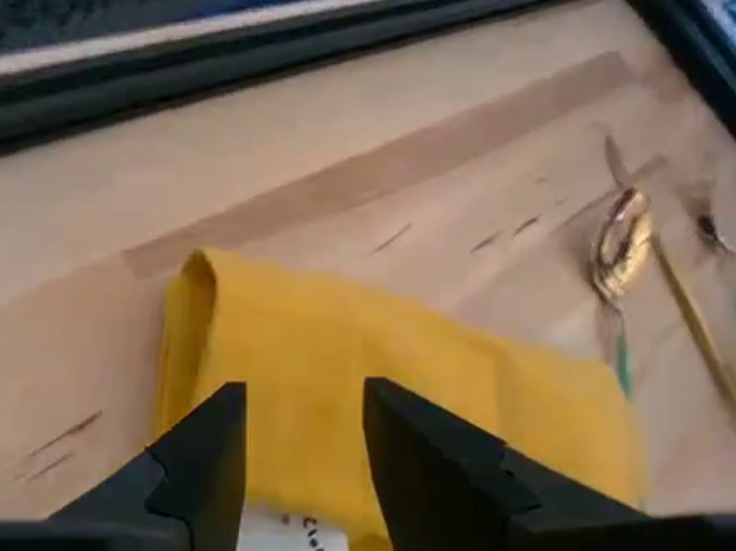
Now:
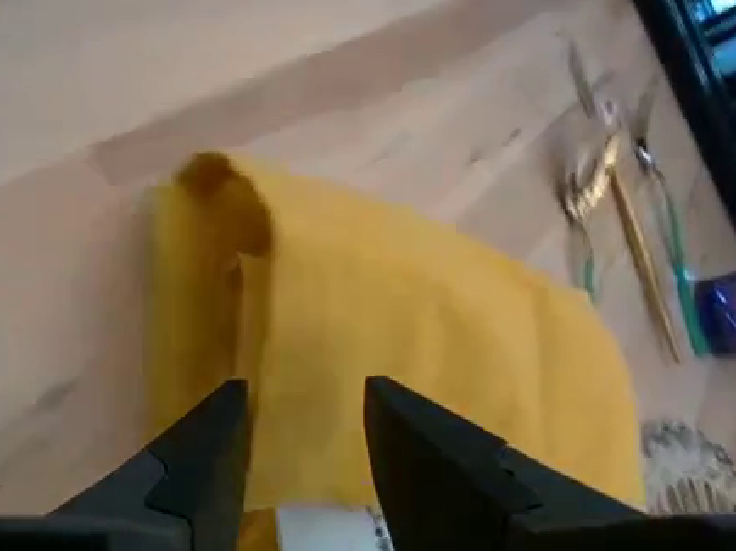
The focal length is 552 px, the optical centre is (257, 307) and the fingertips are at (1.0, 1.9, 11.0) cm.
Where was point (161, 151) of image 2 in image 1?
[176, 253]
